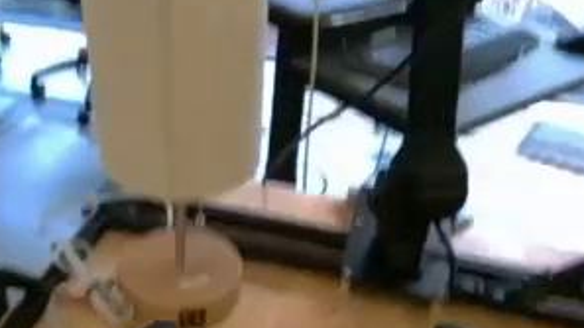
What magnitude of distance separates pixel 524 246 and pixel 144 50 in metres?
0.573

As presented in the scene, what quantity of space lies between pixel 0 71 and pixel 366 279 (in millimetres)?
3082

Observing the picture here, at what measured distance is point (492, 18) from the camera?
1456mm

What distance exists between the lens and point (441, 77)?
66.1 centimetres

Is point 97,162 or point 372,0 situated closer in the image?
point 372,0

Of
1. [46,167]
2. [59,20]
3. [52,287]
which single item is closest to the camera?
[52,287]

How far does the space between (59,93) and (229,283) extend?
2.722 metres

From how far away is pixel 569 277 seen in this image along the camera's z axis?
0.716m

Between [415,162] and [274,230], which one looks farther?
[274,230]

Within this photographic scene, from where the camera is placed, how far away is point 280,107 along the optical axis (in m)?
1.275

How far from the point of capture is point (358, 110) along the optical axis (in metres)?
1.111

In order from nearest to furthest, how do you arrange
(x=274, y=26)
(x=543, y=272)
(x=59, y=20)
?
1. (x=543, y=272)
2. (x=274, y=26)
3. (x=59, y=20)

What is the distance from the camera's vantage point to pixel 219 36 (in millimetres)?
508

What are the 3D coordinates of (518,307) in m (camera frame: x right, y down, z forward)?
(0.260, 0.167, 0.741)

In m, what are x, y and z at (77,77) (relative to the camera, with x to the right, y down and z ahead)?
(-1.083, -0.432, 3.200)

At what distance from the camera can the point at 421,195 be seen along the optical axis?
68.1cm

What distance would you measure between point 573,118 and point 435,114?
10.045 ft

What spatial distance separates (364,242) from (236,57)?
345mm

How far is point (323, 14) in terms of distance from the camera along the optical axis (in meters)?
1.208

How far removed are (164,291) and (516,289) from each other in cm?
40.4

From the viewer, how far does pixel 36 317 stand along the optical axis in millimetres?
643

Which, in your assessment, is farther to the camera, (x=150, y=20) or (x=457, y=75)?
(x=457, y=75)

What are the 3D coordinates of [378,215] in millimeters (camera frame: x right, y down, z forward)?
(97, 60, 732)
